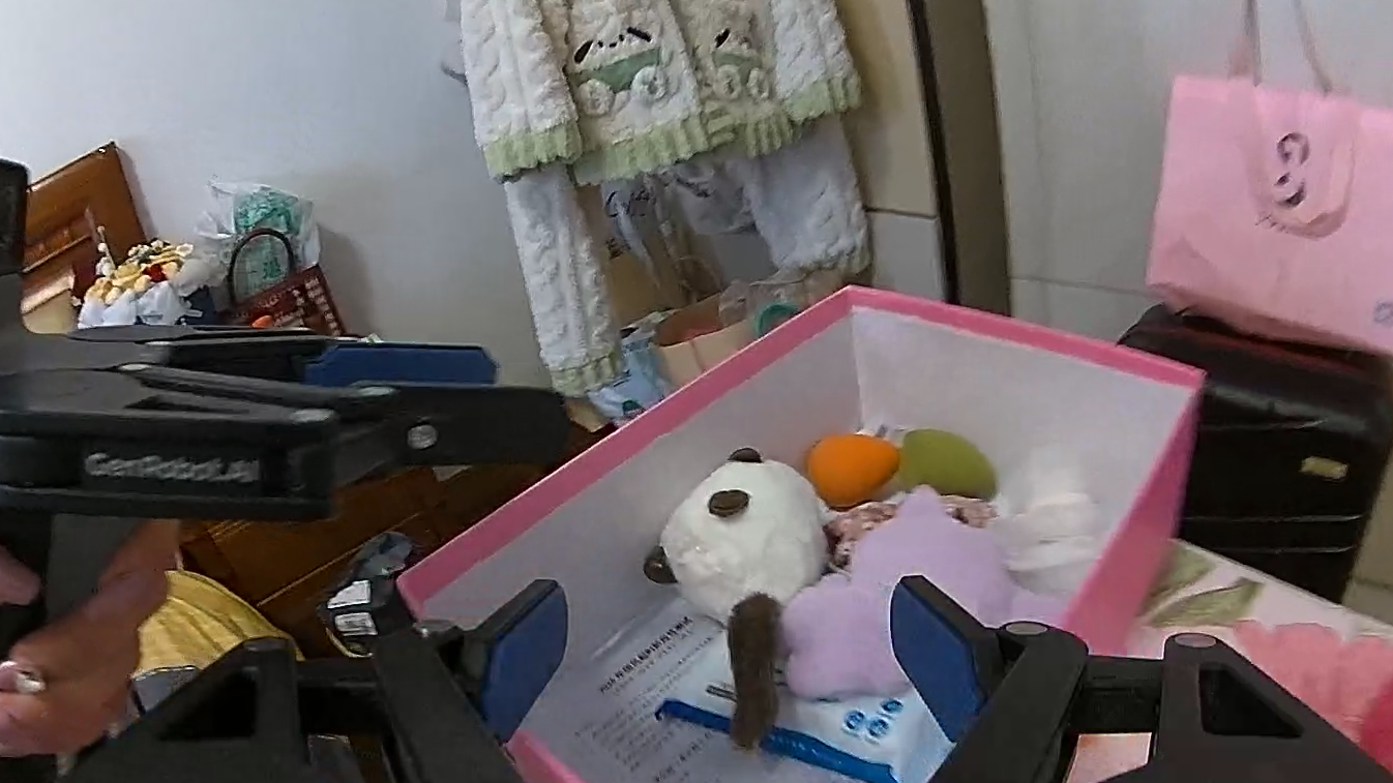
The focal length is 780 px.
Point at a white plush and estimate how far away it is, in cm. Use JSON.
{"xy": [767, 548], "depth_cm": 32.0}
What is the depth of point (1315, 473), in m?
0.623
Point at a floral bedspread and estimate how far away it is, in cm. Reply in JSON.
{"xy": [1336, 656], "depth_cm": 26.3}
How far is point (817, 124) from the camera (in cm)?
115.3
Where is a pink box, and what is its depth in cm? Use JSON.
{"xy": [870, 357], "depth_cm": 43.3}
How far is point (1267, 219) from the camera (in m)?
0.640
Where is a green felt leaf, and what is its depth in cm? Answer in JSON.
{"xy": [1227, 604], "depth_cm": 31.0}
